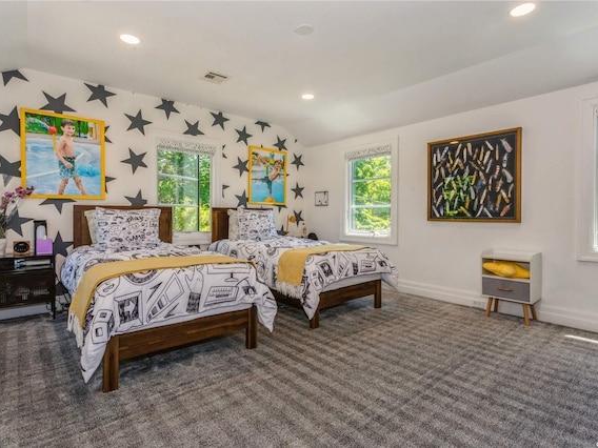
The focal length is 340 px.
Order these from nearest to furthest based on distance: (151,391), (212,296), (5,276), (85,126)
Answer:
1. (151,391)
2. (212,296)
3. (5,276)
4. (85,126)

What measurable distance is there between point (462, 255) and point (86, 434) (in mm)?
4009

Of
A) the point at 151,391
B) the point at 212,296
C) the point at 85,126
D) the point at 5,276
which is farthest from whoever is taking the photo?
the point at 85,126

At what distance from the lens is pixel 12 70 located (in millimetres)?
3465

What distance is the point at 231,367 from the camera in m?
2.41

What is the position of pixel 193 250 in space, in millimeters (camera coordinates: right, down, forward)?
(-1099, 279, 3506)

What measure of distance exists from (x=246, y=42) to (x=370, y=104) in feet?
6.96

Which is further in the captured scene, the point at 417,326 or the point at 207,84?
the point at 207,84

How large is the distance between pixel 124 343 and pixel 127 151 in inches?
112

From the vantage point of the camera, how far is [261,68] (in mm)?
3460

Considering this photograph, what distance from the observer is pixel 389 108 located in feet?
14.6

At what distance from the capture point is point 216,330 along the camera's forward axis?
260 cm

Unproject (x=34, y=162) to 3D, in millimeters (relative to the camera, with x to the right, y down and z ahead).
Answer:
(-2838, -660, 3610)

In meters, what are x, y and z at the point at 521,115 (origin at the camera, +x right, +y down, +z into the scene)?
(2.39, -1.17, 3.66)

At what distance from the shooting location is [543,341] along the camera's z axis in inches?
117

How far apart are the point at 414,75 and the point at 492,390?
2999mm

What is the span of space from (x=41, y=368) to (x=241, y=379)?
4.67ft

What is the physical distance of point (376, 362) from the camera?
251cm

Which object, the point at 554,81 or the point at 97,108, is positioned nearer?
the point at 554,81

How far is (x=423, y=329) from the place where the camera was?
323 cm

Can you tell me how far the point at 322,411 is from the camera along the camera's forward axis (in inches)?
74.1

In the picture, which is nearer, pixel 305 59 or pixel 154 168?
pixel 305 59

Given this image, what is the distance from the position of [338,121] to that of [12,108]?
3.93 m
